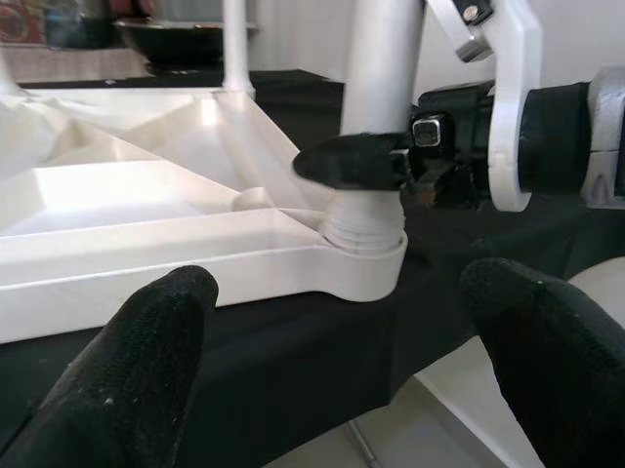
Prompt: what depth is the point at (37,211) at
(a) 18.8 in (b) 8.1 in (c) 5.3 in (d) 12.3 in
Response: d

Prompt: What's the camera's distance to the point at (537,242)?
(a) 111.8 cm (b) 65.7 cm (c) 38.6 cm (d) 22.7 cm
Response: c

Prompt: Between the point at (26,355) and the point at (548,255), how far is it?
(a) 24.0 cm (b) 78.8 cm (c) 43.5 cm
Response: c

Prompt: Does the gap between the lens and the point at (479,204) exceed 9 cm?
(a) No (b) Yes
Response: b

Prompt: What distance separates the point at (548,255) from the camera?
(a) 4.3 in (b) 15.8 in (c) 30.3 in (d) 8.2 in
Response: b

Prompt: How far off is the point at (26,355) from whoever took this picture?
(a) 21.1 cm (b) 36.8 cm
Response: a

